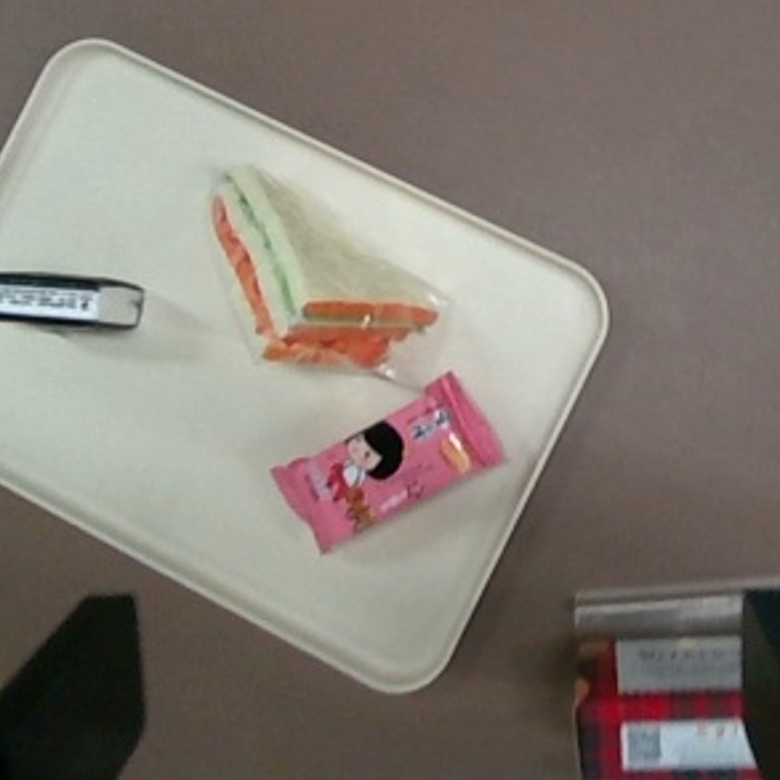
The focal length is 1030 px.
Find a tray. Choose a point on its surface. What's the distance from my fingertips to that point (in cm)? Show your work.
Where the fingertips would meet: pixel (450, 601), depth ≈ 15.5 cm
Tray: pixel (51, 195), depth ≈ 63.4 cm
Ahead = object depth - fingertip depth = 63.4 - 15.5 = 47.9 cm
Right of the fingertips ≈ -27.7 cm
Down from the fingertips ≈ -8.6 cm
Total distance = √(ahead² + right² + down²) = √(47.9² + (-27.7)² + (-8.6)²) = 56.0 cm
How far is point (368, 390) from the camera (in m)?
0.606
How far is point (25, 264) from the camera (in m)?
0.631
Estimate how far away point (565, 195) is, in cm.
60.8
